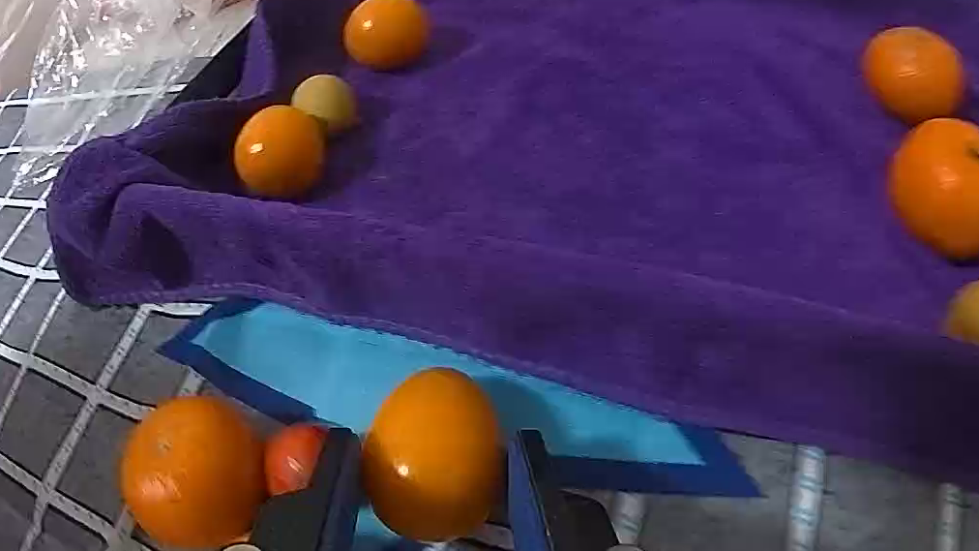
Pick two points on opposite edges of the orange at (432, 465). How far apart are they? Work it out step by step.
True size ≈ 3.7 cm
Endpoints: (432, 369), (432, 541)
Size in pixels = 541 - 369 = 172 px
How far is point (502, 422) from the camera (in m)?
0.143
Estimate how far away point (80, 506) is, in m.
0.152
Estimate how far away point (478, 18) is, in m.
0.249
